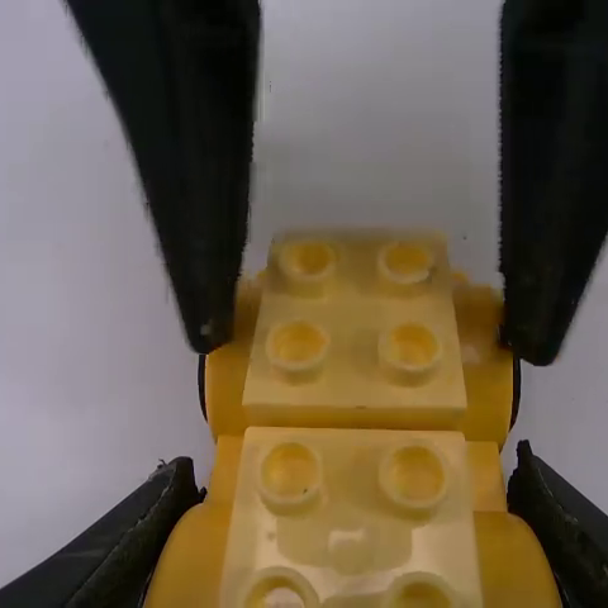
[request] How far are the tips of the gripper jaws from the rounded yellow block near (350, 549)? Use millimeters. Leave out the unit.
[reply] 36
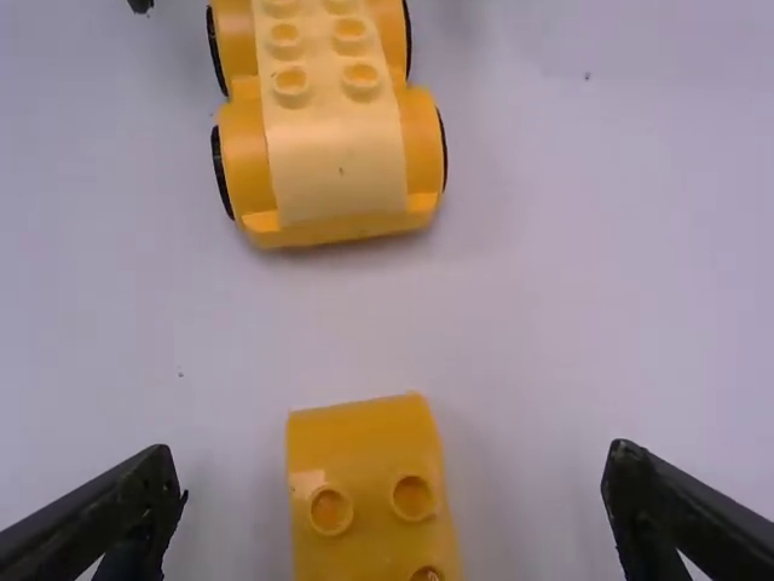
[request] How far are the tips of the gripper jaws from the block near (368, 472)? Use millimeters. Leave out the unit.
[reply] 5
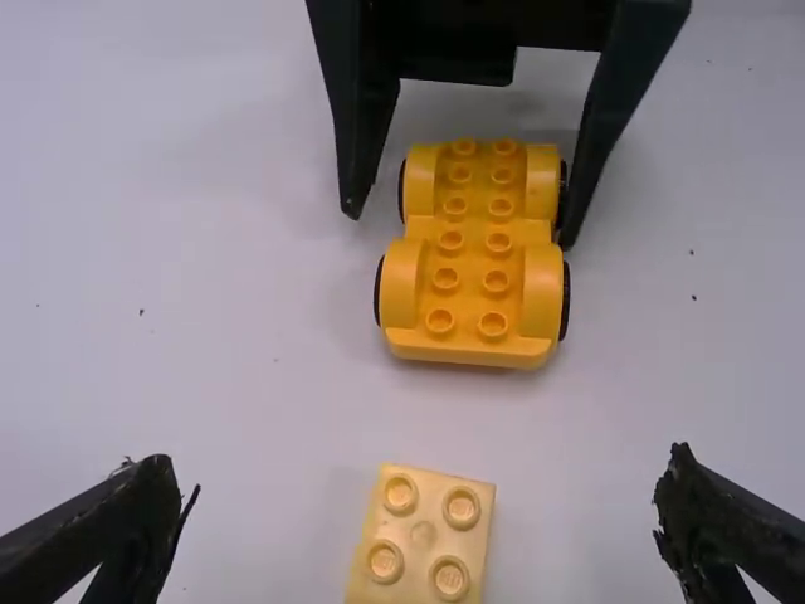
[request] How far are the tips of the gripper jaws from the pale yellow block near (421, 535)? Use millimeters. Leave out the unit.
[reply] 36
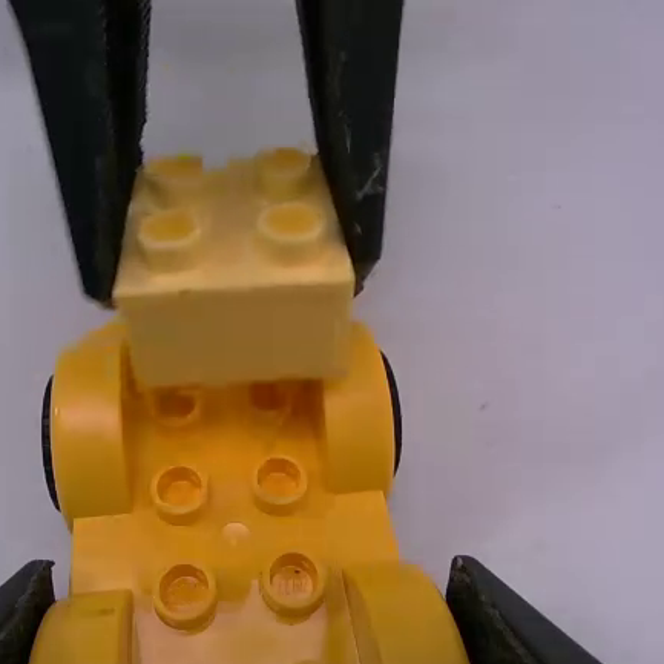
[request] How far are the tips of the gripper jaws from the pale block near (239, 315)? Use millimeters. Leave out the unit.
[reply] 45
